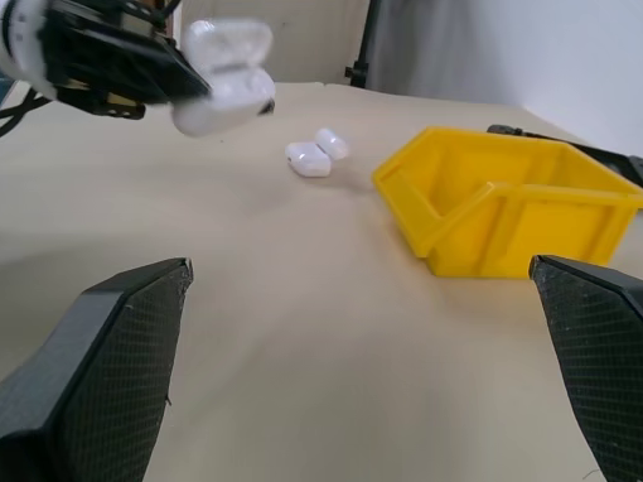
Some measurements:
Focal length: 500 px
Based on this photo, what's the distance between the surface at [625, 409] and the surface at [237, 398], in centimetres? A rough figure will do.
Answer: 19
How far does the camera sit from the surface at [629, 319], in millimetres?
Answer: 69
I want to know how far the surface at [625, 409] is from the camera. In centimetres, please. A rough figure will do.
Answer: 7
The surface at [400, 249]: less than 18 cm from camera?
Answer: No
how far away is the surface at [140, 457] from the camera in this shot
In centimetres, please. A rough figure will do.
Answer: 7
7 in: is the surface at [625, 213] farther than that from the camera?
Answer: Yes
